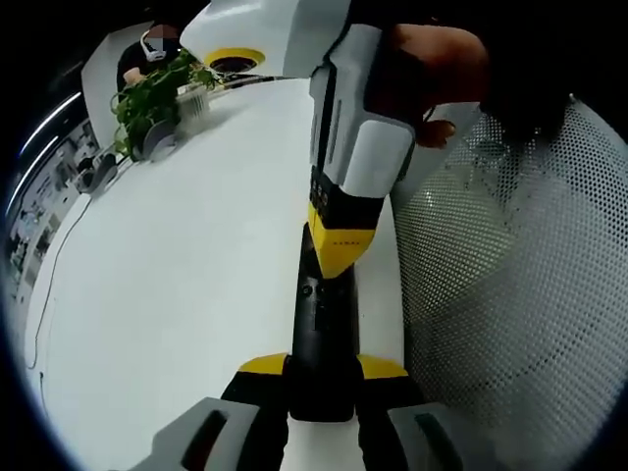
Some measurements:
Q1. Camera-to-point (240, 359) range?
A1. 12.0 cm

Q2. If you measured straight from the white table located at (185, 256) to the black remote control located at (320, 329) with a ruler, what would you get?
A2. 14.9 cm

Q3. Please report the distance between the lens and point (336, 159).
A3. 7.0 cm

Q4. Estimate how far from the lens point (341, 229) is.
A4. 9.1 cm

